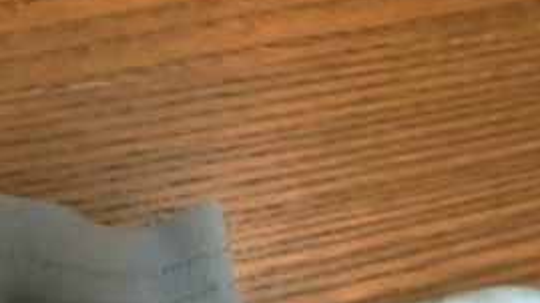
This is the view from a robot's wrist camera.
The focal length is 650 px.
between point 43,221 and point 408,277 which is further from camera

Point 408,277

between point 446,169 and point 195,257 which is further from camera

Point 446,169

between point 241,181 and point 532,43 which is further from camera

Point 532,43

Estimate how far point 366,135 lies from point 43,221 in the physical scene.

Approx. 76 mm

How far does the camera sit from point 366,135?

Approx. 157 mm

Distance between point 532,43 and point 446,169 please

Approx. 44 mm

